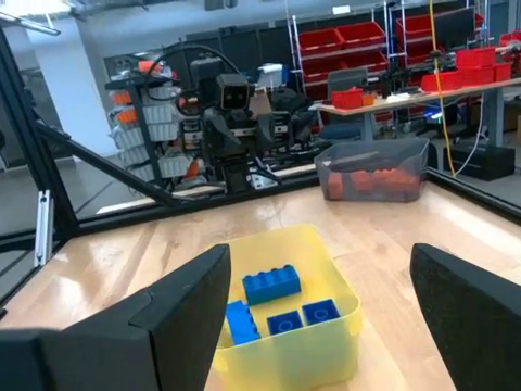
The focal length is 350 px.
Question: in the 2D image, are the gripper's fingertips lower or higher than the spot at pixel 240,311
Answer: higher

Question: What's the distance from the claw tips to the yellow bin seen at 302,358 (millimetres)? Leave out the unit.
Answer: 184

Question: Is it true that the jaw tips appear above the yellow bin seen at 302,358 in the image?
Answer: yes

